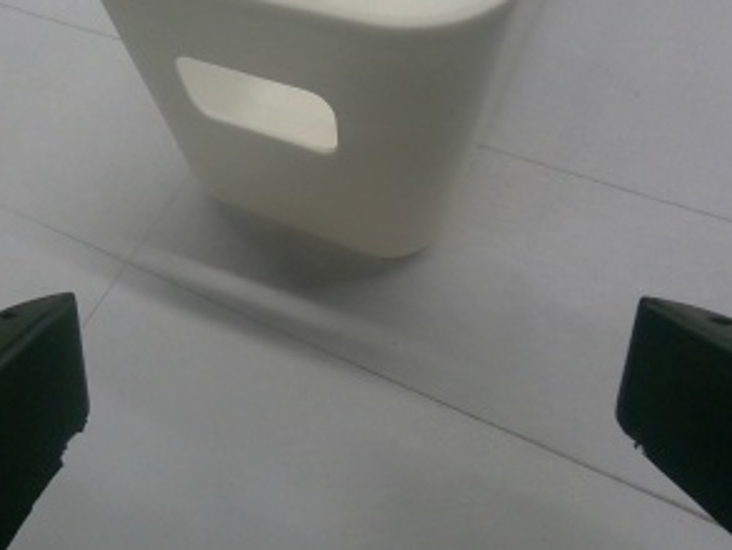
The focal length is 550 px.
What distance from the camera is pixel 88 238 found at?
0.183 meters

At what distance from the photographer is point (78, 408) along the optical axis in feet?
0.263

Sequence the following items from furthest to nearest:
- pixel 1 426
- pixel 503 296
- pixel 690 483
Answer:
pixel 503 296 → pixel 690 483 → pixel 1 426

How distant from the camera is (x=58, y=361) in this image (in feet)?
0.245

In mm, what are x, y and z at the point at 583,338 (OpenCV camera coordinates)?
(64, 19, 172)

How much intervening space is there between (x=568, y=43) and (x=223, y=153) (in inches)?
6.08

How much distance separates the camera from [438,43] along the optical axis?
9.3 cm

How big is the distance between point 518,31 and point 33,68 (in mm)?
207

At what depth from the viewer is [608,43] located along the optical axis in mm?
229

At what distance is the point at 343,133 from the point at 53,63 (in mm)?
178

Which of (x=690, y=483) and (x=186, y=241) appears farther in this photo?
(x=186, y=241)

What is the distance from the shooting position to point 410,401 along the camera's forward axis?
16.1cm

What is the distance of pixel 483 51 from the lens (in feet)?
0.328

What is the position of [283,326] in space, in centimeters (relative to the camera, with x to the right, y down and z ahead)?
(-2.6, 1.6, 17.0)

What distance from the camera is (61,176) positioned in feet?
0.643

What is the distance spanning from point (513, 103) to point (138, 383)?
16.8cm

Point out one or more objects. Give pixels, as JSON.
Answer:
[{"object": "white bin", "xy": [321, 108]}]

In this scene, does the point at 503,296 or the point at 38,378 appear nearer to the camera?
the point at 38,378
